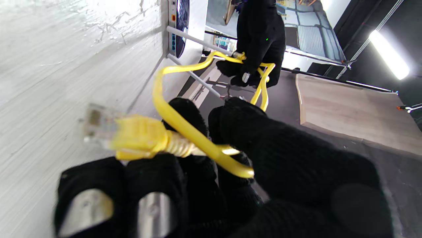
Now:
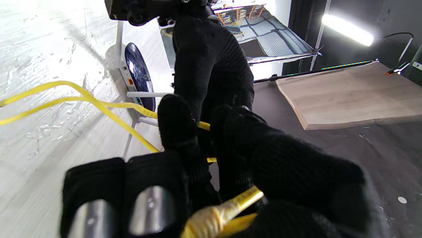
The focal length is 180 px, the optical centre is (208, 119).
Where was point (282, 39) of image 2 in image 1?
[321, 38]
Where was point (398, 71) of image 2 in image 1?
[409, 109]
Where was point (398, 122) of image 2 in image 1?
[382, 149]
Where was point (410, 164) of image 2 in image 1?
hidden
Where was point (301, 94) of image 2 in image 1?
[313, 94]
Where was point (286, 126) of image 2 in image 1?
[287, 116]
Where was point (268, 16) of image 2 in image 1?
[319, 8]
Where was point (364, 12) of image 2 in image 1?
[414, 44]
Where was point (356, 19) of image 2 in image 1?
[403, 49]
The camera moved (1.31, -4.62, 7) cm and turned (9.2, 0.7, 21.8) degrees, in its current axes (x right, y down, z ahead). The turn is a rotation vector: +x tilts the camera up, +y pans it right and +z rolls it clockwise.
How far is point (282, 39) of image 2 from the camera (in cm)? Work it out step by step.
Match in image 1: (321, 38)
Lens distortion: small
With the camera's turn undone = (321, 38) rotated by (-9.2, -0.7, -21.8) degrees = (280, 38)
Disparity in x = 280 - 282 = -2 px, too small to triangulate
Estimated depth ~ 188.7 cm
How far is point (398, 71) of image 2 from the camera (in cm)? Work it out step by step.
Match in image 1: (409, 109)
Lens distortion: too large to triangulate
Estimated depth ~ 91.9 cm
